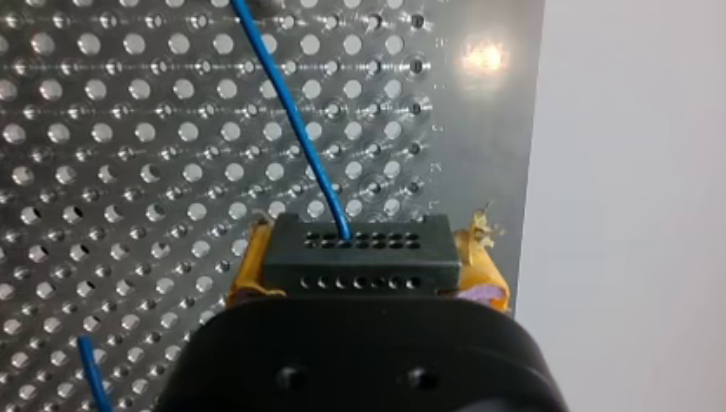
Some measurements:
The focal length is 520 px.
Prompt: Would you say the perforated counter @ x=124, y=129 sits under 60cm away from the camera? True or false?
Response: true

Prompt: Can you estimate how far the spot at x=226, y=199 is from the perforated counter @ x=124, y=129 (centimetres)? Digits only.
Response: 6.3

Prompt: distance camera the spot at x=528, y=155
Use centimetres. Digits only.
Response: 30.5

